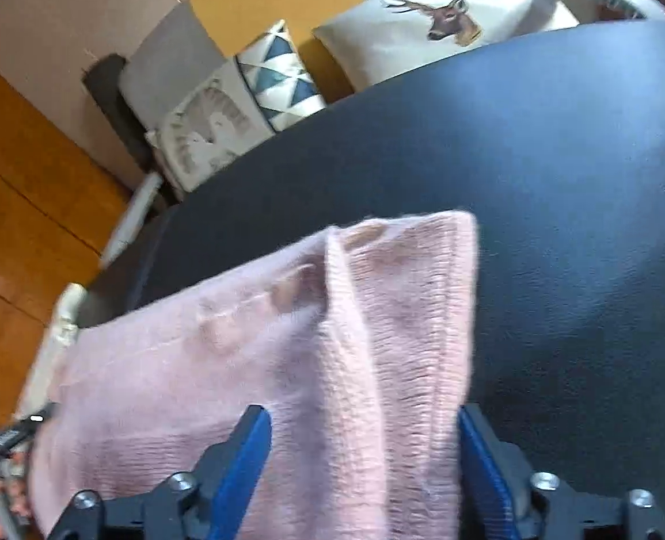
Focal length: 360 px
Operator: What is the distance between the camera and the spot at pixel (660, 316)? Round it.
Robot: About 9 centimetres
Operator: What's the distance from my viewpoint to the spot at pixel (619, 397)? Round it.
Robot: About 9 centimetres
Operator: camera to the spot at pixel (587, 440) distance pls
Round it.
Robot: About 9 centimetres
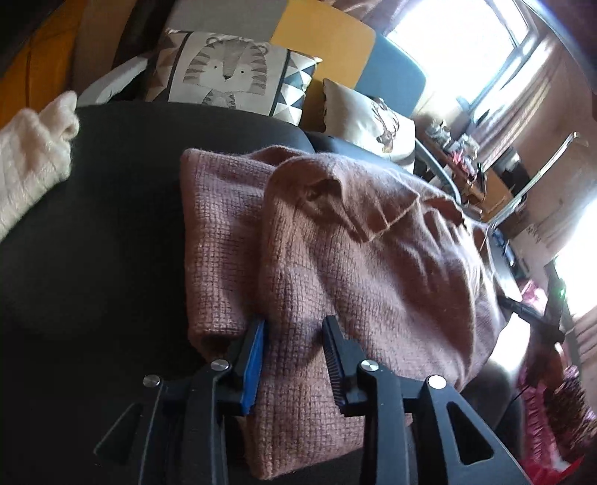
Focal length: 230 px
Operator: What is the distance between the camera and the spot at pixel (385, 332)? Round it.
Robot: About 14 centimetres
Operator: What's the distance from my viewpoint to the spot at pixel (443, 146)? Round it.
Robot: About 110 centimetres
Operator: camera to the spot at pixel (162, 97) distance pls
Round it.
Robot: About 45 centimetres
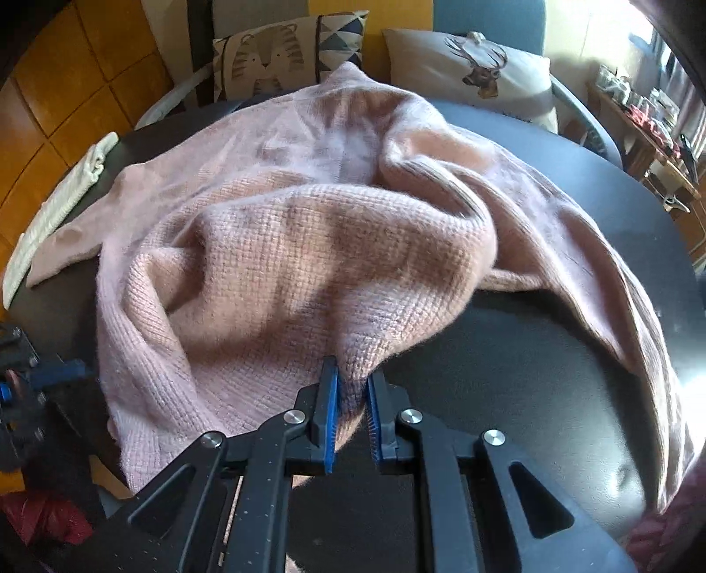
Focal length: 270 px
Operator: What is the distance between the camera and the spot at pixel (299, 434)? Round it.
Robot: About 7 centimetres
Operator: What's the distance from my viewpoint to the spot at pixel (124, 370)? Round it.
Robot: About 11 centimetres
Operator: camera to the spot at pixel (192, 388) distance pls
Round it.
Robot: About 12 centimetres
